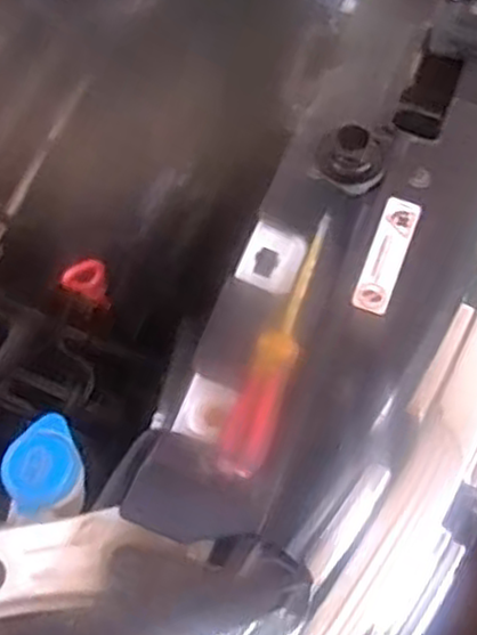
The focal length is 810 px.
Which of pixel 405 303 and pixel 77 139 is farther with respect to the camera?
pixel 77 139

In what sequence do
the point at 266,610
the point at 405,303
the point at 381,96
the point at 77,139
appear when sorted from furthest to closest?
the point at 77,139 > the point at 381,96 > the point at 405,303 > the point at 266,610

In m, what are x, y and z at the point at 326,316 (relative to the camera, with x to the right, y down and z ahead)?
(0.066, 0.000, 0.602)

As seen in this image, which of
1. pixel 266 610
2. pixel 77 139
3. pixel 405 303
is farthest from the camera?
pixel 77 139

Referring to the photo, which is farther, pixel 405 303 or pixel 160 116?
pixel 160 116

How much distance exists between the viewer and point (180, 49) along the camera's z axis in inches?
34.85

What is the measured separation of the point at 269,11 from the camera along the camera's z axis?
0.878 metres

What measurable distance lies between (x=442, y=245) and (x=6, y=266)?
44.2 centimetres

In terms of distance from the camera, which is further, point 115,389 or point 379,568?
point 115,389

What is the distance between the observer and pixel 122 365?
0.910 metres

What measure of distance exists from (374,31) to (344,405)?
0.343 metres

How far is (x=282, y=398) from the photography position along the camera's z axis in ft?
1.865

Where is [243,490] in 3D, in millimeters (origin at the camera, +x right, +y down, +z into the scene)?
(4, 120, 550)

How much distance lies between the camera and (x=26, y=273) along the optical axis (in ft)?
2.744

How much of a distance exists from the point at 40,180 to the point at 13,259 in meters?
0.087

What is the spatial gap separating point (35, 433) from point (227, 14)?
1.750 ft

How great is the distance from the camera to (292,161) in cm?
66.0

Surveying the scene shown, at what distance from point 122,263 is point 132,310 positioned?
0.055 meters

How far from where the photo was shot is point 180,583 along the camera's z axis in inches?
20.83

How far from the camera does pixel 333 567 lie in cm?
57.0

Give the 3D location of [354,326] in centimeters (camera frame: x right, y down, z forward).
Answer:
(8.7, 0.7, 60.0)

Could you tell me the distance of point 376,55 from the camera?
0.696 m

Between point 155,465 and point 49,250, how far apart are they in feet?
1.178
